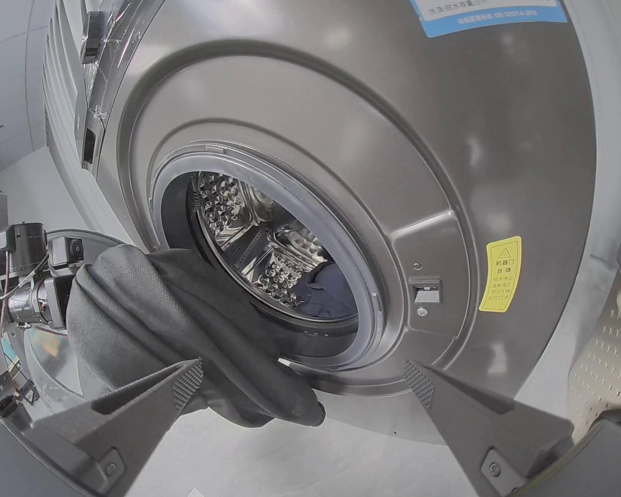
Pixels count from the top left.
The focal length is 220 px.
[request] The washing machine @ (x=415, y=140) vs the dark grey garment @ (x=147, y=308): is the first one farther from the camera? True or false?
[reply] False
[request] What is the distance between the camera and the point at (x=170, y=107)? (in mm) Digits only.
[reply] 142
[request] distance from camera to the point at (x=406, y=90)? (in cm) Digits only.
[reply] 8.1
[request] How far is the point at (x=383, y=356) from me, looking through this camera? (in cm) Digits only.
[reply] 21.6
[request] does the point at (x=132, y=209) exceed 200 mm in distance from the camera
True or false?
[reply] True
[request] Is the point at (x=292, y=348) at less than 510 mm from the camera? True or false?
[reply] True
